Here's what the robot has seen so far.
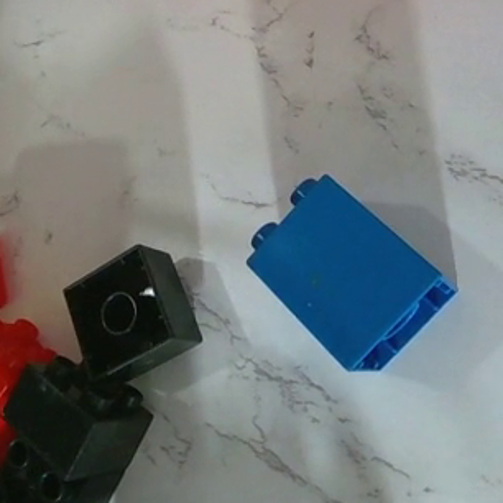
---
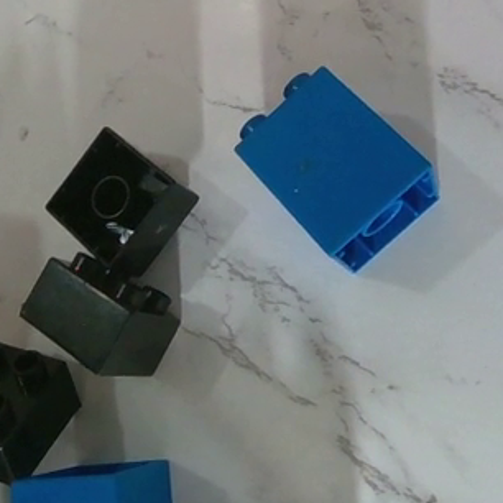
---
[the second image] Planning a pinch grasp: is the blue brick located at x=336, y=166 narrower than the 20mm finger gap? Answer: No.
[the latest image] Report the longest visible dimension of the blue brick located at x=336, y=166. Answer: 49mm.
